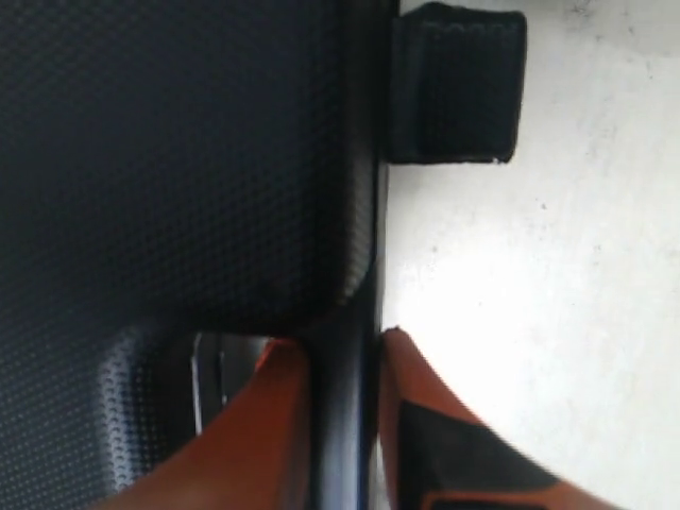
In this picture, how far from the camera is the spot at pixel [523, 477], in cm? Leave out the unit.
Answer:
6.5
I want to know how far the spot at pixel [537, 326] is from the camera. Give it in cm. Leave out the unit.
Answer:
17.0
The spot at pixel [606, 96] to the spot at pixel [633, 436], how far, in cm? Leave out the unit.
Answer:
11.4
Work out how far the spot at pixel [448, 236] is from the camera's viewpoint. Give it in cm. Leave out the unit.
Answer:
16.5
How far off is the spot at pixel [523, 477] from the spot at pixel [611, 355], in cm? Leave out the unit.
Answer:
12.5
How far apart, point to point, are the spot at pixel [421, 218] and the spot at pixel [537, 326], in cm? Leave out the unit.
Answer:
5.2
